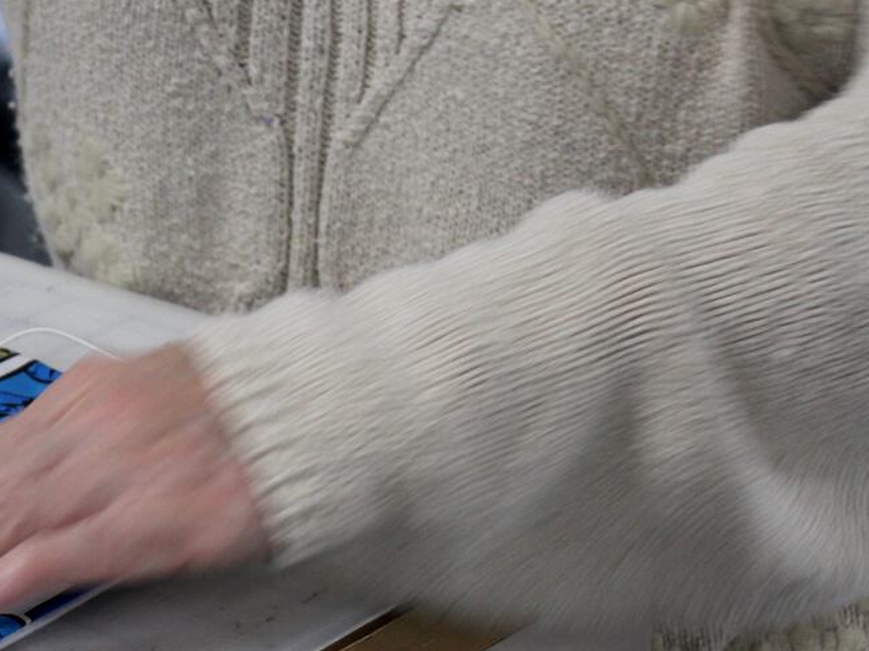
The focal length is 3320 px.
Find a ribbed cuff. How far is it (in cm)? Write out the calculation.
Location: (299, 417)
Opposite edges: (265, 307), (338, 545)
Size in the image = √((338 − 265)² + (545 − 307)²) = 249 px
Actual size ≈ 7.5 cm
Depth = focal length × actual size / size in the image = 3320 × 7.5 / 249 = 100.0 cm
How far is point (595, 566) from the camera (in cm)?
104.9
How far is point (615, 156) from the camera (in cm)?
120.7
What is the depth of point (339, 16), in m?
1.27
